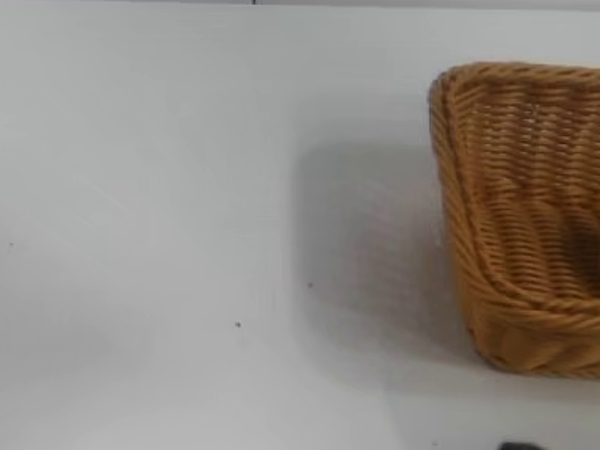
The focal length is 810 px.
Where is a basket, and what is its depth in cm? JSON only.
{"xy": [549, 151], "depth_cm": 49.7}
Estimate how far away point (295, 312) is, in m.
0.466
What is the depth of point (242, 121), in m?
0.568
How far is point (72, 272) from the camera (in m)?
0.475
